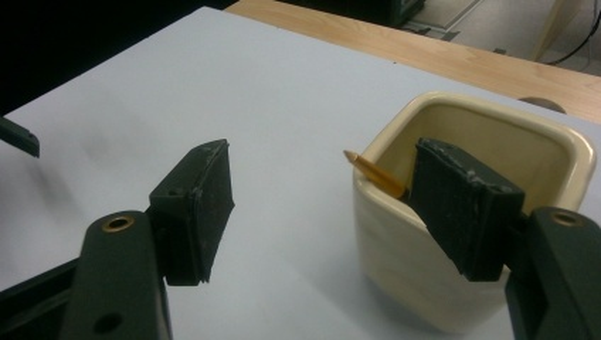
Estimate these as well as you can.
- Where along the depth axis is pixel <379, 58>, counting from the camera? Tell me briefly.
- Somewhere near 0.378 m.
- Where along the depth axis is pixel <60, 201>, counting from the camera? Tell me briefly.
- Somewhere near 0.316 m.
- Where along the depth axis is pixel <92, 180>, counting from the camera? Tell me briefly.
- Somewhere near 0.327 m.
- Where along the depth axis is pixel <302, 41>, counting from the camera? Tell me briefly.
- Somewhere near 0.433 m.
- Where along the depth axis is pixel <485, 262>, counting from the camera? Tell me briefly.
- Somewhere near 0.078 m.
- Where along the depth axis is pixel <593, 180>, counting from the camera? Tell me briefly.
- Somewhere near 0.233 m.
